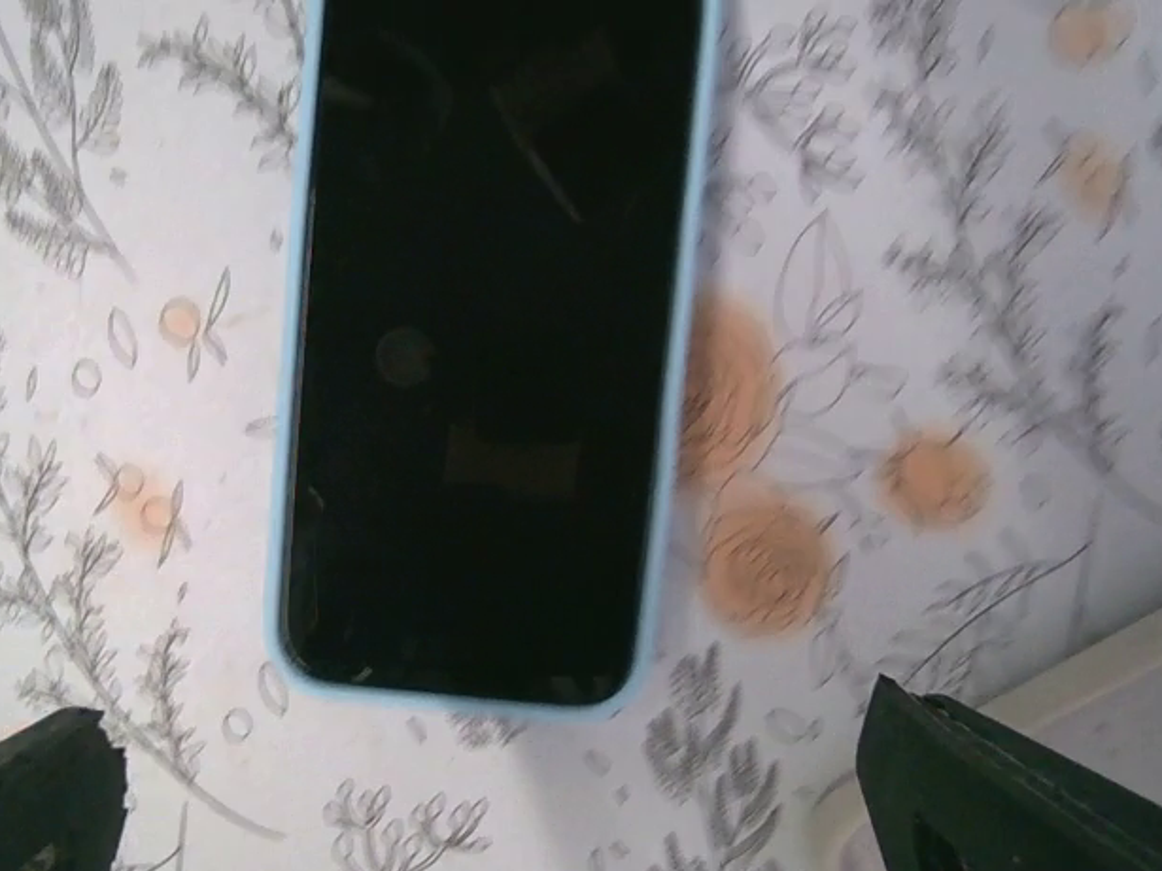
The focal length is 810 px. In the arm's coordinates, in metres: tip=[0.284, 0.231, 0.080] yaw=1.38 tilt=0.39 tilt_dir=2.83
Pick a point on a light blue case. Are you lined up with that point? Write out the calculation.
Light blue case: at (412, 700)
Going straight down, the gripper lands at: (496, 617)
Error right in the picture: about -0.016 m
Error up in the picture: about -0.016 m
Picture right, in the arm's axes = (cos(yaw), sin(yaw)) = (cos(1.38), sin(1.38)) = (0.190, 0.982)
Picture up, in the arm's axes = (-sin(yaw), cos(yaw)) = (-0.982, 0.190)
Move = error right * picture right + error up * picture up = -0.016 * (0.190, 0.982) + (-0.016) * (-0.982, 0.190) = (0.013, -0.019) m
New position = tip + move = (0.284, 0.231) + (0.013, -0.019) = (0.297, 0.212) m
Distance to move = sqrt(0.013^2 + (-0.019)^2) = 0.023 m
Lined up (within 0.02 m)? 0.023 >= 0.02, so no
